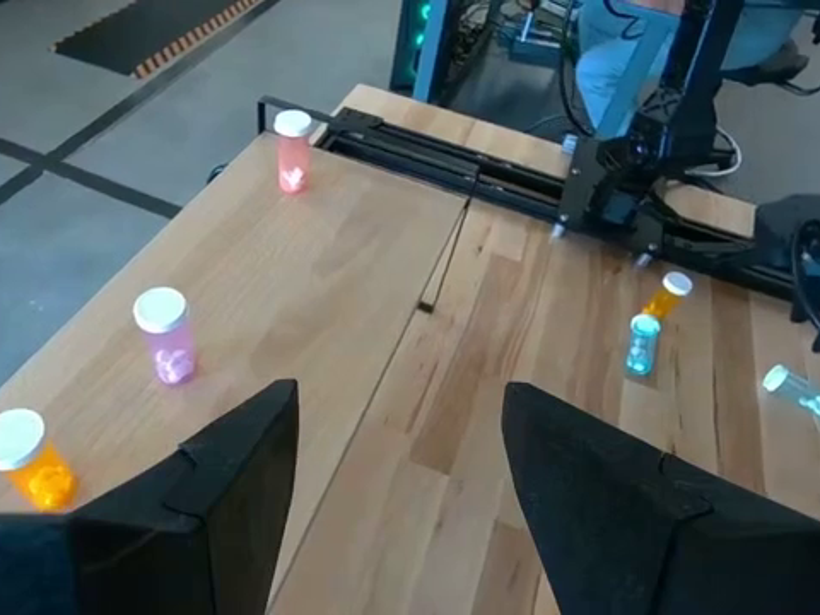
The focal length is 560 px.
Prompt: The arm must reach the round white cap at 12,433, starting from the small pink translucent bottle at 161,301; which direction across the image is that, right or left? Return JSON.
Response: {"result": "left"}

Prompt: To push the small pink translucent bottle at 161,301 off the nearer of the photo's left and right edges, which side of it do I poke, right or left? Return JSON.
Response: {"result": "right"}

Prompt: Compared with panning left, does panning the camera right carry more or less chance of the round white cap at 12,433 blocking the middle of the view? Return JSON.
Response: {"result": "less"}

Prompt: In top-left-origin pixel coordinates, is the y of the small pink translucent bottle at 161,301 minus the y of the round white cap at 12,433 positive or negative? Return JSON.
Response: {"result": "negative"}

